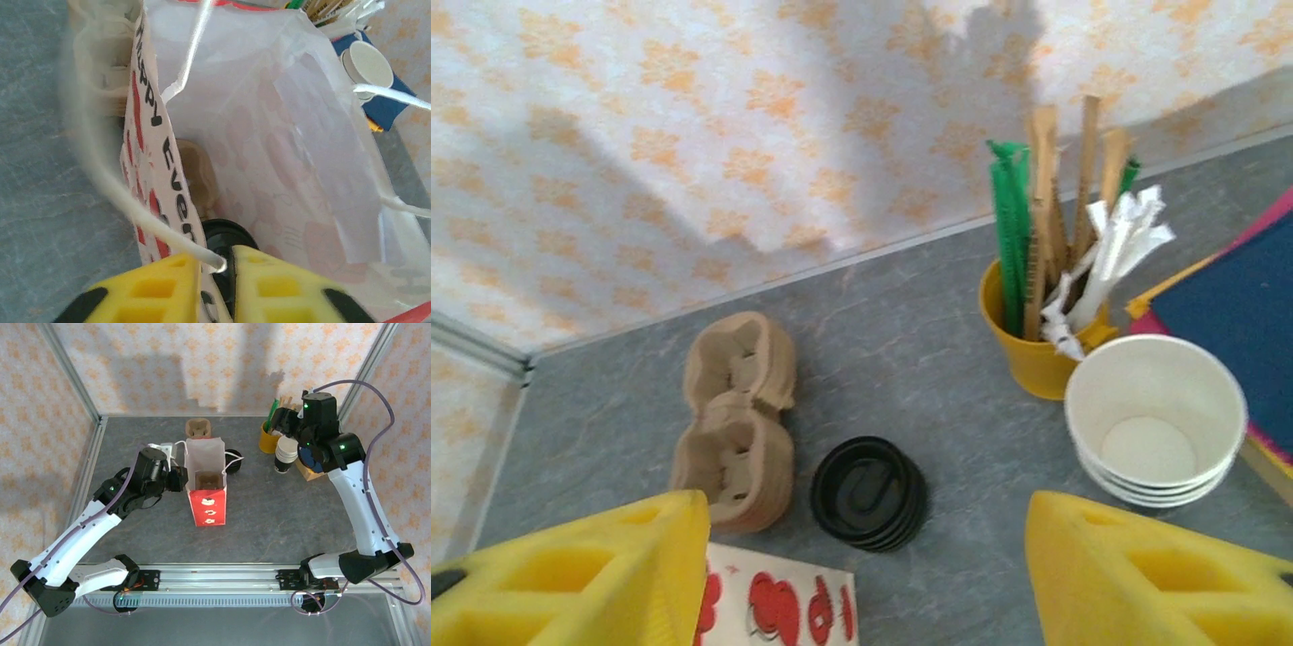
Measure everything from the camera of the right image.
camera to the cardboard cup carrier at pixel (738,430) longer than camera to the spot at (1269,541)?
Yes
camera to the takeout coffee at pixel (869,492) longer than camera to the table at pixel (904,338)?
No
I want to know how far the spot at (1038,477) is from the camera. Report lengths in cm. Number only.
44.6
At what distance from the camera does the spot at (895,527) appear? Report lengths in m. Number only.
0.415
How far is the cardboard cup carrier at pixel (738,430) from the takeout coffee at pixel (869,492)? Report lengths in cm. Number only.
14.6
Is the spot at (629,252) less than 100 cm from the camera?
Yes
